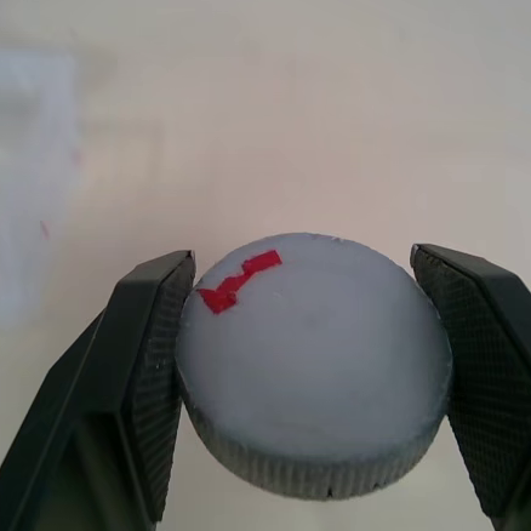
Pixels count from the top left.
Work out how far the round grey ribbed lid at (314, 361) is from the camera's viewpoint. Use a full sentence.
Measured from the camera, the round grey ribbed lid at (314, 361) is 7.5 centimeters away.
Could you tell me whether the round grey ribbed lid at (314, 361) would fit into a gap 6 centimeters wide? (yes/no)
Yes.
